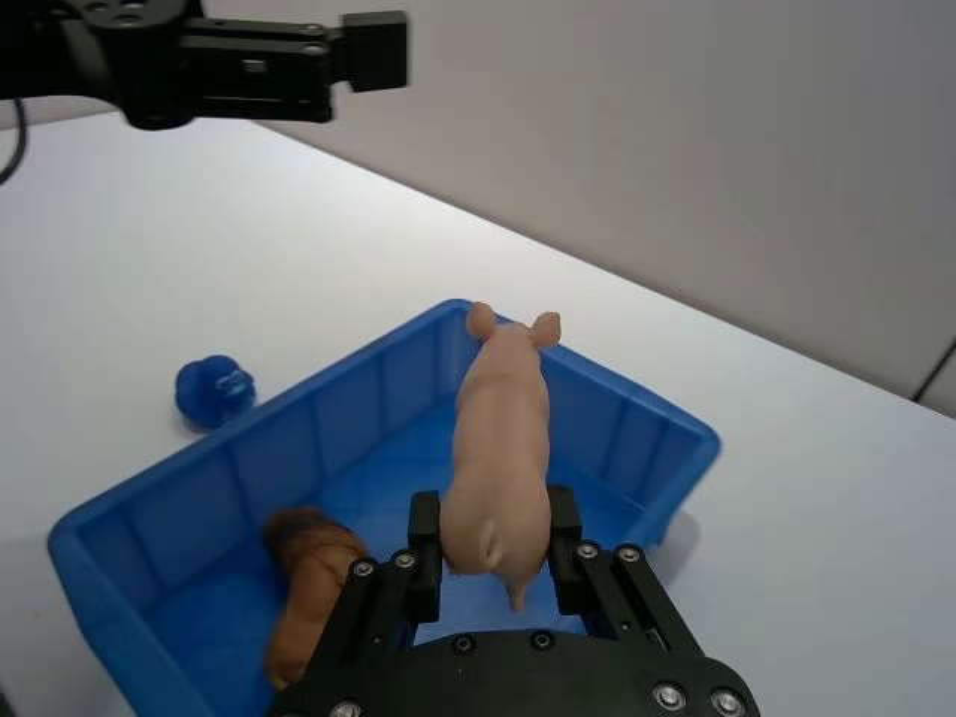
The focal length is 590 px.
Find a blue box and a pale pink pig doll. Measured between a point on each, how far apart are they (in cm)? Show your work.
Blue box: pixel (174, 589), depth ~ 27.2 cm
Pale pink pig doll: pixel (496, 508), depth ~ 15.2 cm
Difference in the image plane ~ 16.1 cm
Depth difference = 27.2 - 15.2 = 12.0 cm
Distance = sqrt(difference in the image plane**2 + depth difference**2) = sqrt(16.1**2 + 12.0**2) = 20.1 cm
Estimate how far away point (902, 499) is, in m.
0.355
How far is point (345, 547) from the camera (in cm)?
26.2
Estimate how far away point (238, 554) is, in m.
0.290
